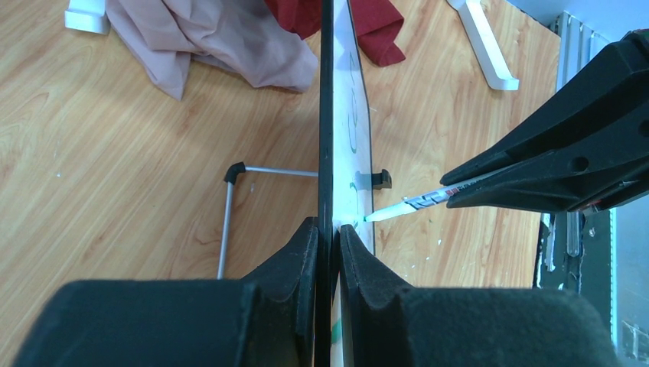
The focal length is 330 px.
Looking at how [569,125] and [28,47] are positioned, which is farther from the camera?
[28,47]

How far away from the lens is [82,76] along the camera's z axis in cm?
31.1

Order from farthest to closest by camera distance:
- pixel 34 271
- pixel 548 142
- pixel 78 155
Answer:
pixel 78 155 → pixel 34 271 → pixel 548 142

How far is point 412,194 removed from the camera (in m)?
0.389

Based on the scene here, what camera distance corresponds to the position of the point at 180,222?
0.982 ft

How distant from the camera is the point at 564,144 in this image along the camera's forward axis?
0.631 ft

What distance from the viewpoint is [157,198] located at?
0.981 ft

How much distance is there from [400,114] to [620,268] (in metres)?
0.378

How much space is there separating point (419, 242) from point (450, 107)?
0.202 metres

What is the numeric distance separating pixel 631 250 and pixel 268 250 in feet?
1.707

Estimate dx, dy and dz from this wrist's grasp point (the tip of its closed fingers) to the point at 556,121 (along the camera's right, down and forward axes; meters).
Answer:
(0.128, -0.055, 0.036)

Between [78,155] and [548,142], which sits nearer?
[548,142]

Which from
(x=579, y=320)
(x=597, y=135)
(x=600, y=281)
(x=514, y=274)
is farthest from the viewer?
(x=600, y=281)

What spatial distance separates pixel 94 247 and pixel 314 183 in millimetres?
204

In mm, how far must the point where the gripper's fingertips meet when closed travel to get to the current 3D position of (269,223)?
186

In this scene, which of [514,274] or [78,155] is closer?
[78,155]

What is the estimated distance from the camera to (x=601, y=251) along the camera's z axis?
1.484 ft

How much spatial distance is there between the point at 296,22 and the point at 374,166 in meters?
0.174

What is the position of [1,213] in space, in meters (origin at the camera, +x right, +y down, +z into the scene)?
(-0.261, 0.021, 0.259)

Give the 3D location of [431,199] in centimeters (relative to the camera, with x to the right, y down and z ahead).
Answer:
(7.0, 0.9, 23.0)

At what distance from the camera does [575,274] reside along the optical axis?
42.6cm

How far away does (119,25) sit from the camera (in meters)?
0.300

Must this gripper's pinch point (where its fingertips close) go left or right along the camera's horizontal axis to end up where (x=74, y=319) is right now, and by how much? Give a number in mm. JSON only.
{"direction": "left", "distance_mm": 24}

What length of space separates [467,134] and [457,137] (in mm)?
20

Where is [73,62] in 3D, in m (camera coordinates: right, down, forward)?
(-0.246, -0.119, 0.312)

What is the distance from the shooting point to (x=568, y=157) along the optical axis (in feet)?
0.586

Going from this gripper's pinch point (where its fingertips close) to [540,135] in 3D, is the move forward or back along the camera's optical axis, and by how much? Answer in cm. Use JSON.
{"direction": "forward", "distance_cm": 4.3}
